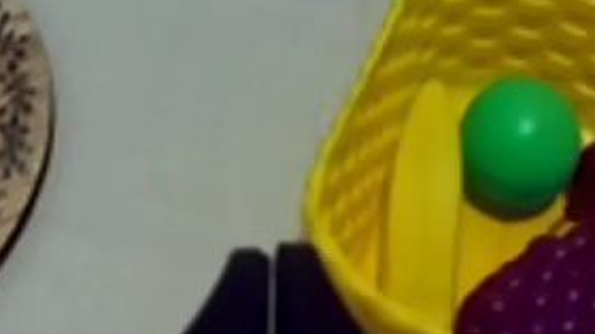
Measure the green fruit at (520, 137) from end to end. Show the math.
Real size ~ 7.1 cm
Opposite edges: (520, 77), (520, 220)
Size in the image = 220 - 77 = 143 px
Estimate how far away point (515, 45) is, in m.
0.42
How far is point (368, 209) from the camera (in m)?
0.35
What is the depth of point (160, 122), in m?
0.42
